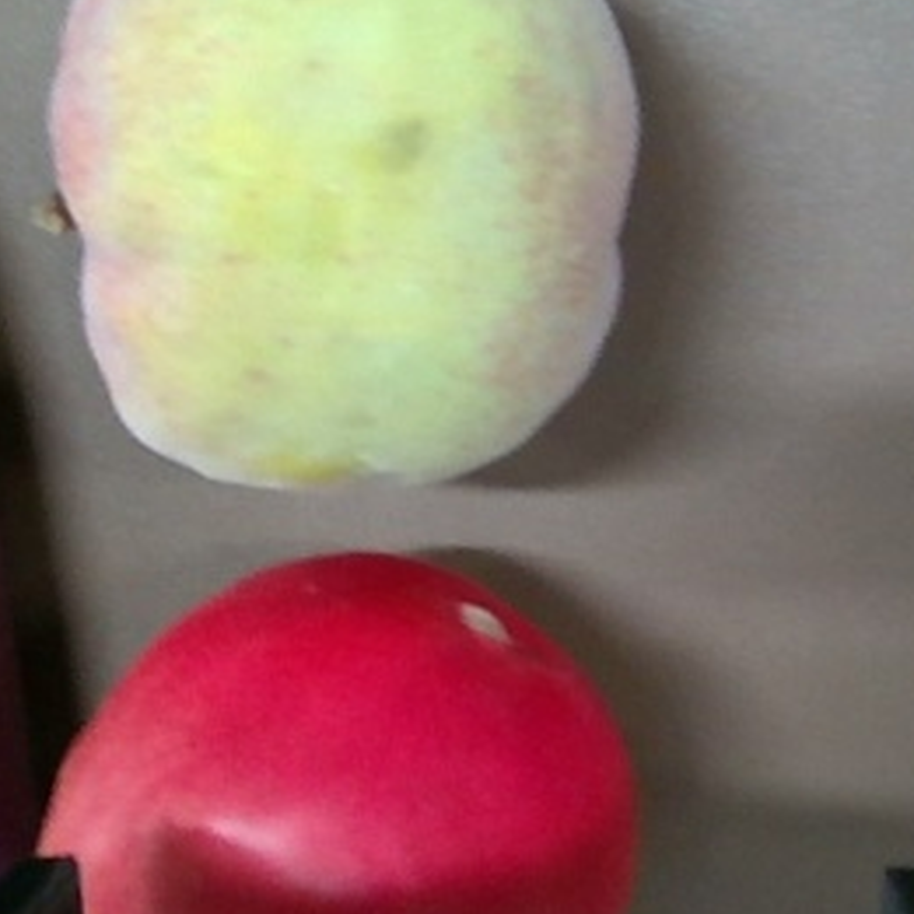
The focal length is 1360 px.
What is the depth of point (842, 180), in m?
0.197
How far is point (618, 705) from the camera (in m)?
0.215
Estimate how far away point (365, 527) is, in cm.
22.1
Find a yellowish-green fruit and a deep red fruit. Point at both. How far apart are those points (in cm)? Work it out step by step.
Yellowish-green fruit: pixel (344, 99), depth ≈ 14.0 cm
Deep red fruit: pixel (344, 810), depth ≈ 15.6 cm
Offset across the image ≈ 7.8 cm
Depth offset = 15.6 − 14.0 = 1.6 cm
Total distance = √(offset across the image² + depth offset²) = √(7.8² + 1.6²) = 8.0 cm
